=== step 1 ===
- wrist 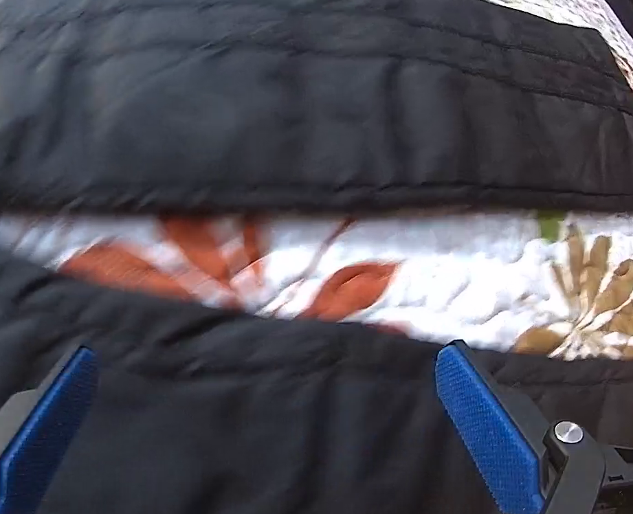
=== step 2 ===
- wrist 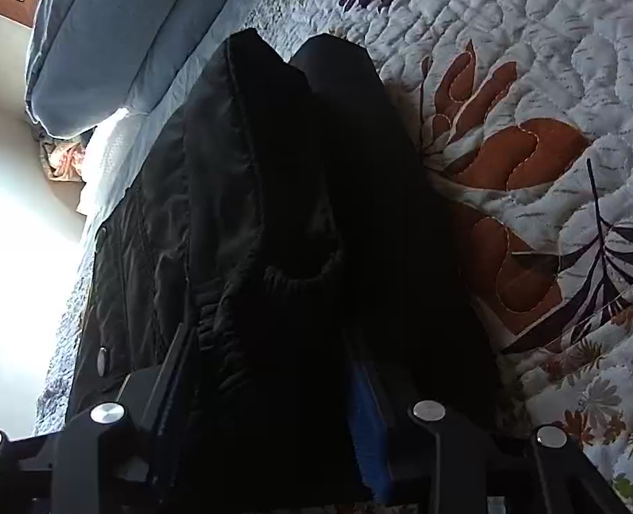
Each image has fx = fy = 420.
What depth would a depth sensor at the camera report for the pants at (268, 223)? 4.6 inches
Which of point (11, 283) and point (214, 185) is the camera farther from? point (11, 283)
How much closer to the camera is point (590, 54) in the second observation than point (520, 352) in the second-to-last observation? 2.5 inches
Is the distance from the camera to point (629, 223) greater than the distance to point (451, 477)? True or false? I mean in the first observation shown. true
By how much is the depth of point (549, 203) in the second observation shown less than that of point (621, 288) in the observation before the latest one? 3.9 inches
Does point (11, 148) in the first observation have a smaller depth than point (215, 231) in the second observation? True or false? false
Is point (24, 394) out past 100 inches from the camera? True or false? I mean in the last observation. false
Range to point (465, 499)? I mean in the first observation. 5.9 inches
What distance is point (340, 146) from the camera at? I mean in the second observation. 6.3 inches
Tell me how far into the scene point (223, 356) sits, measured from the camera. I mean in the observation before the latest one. 5.9 inches
